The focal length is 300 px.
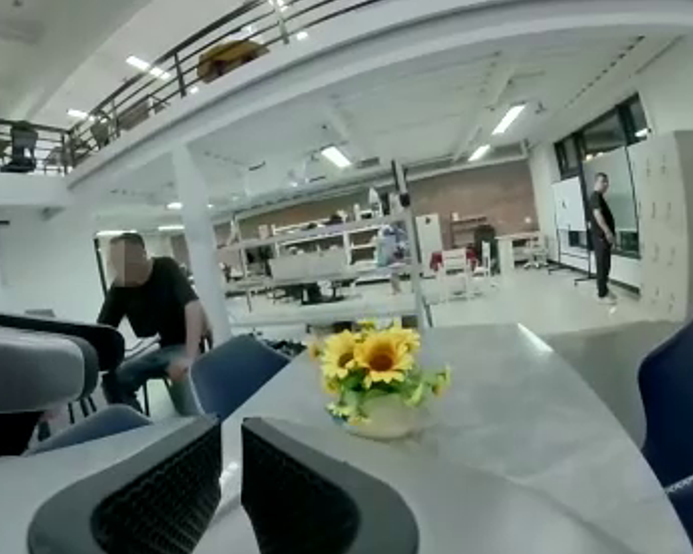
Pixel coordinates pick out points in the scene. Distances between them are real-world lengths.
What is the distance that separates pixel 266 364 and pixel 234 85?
8.920ft

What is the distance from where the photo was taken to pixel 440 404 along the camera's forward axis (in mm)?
572

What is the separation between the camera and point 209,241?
3.03 m

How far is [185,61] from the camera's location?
2.83m

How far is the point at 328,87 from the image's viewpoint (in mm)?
2504

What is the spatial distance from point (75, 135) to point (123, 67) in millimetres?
2402

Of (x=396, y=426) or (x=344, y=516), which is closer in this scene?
(x=344, y=516)

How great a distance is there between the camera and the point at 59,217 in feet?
11.91

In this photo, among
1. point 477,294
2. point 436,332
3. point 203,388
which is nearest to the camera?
point 203,388

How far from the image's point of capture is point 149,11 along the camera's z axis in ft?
11.17

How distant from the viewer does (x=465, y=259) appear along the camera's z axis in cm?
509.7

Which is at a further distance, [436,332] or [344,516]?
[436,332]

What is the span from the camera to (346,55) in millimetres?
2332

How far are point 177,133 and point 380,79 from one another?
214.9 cm

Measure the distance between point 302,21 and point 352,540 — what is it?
3.75m

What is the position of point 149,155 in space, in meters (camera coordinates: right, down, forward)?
(-2.191, -1.464, 2.845)

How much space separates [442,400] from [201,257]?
3.01 meters

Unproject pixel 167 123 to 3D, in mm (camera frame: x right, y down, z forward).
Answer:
(-1812, -1711, 2643)

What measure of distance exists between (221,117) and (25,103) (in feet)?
18.46

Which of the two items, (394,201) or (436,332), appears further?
(394,201)

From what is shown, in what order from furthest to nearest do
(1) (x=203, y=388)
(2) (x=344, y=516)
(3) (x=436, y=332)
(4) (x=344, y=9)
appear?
1. (4) (x=344, y=9)
2. (3) (x=436, y=332)
3. (1) (x=203, y=388)
4. (2) (x=344, y=516)

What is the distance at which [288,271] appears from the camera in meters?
2.89

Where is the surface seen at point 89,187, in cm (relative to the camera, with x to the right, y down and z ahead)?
(-355.5, -133.3, 315.0)
